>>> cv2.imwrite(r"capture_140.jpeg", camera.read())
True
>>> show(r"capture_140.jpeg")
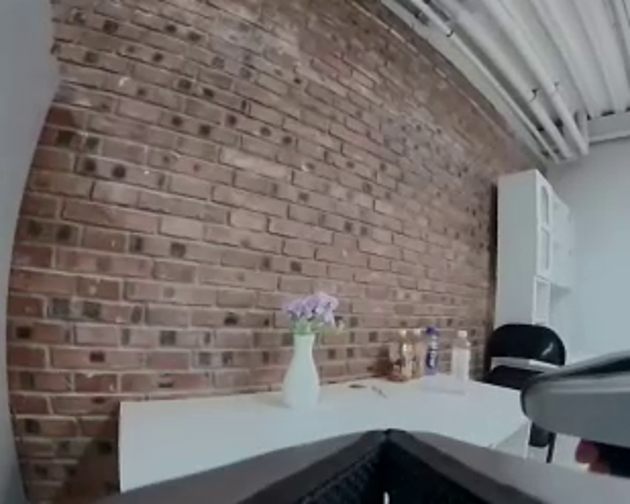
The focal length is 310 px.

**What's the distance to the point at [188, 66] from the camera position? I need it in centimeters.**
Approx. 89.1 centimeters.

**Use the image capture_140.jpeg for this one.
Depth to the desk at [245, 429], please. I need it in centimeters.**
Approx. 65.0 centimeters.

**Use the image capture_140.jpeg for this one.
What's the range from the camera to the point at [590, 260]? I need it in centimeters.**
Approx. 206.7 centimeters.

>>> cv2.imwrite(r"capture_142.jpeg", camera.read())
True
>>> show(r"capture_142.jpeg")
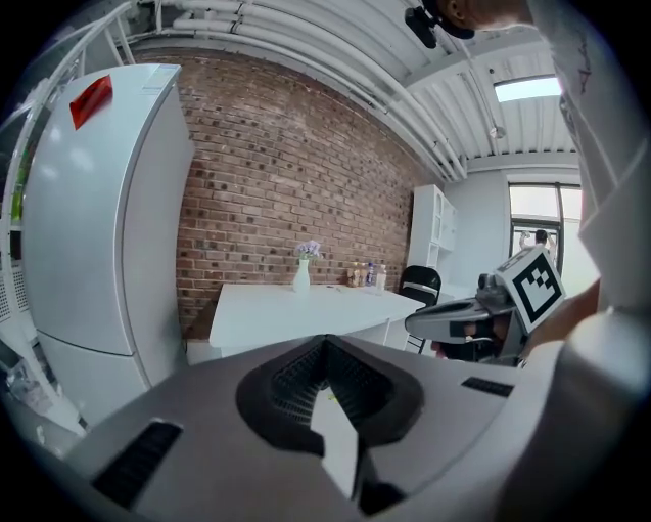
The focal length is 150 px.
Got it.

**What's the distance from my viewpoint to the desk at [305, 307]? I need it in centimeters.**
Approx. 72.2 centimeters.

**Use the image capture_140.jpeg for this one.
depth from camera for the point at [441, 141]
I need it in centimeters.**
Approx. 154.6 centimeters.

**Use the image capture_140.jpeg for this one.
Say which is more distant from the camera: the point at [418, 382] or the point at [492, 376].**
The point at [492, 376].

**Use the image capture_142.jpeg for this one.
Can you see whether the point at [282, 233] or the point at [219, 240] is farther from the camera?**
The point at [282, 233].

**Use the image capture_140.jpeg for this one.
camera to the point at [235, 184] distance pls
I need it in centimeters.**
Approx. 95.4 centimeters.

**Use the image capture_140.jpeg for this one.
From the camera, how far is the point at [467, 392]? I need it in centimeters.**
Approx. 96.3 centimeters.

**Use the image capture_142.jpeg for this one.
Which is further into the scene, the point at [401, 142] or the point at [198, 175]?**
The point at [401, 142].

